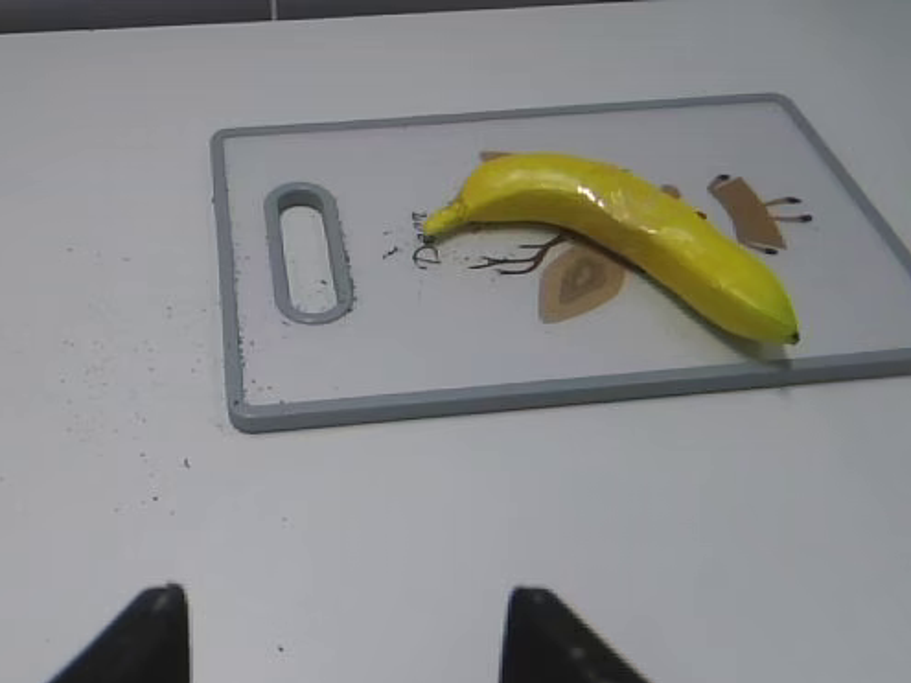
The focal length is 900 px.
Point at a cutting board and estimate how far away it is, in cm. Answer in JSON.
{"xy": [354, 326], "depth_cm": 45.2}
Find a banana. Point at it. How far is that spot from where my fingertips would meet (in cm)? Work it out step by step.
Where the fingertips would meet: at (344, 660), depth ≈ 12.0 cm
Banana: at (591, 197), depth ≈ 46.6 cm
Ahead = object depth − fingertip depth = 46.6 − 12.0 = 34.6 cm
Right of the fingertips ≈ 13.3 cm
Down from the fingertips ≈ -14.5 cm
Distance = √(ahead² + right² + down²) = √(34.6² + 13.3² + (-14.5)²) = 39.8 cm
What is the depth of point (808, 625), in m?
0.351
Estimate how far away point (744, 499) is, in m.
0.387
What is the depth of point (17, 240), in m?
0.503
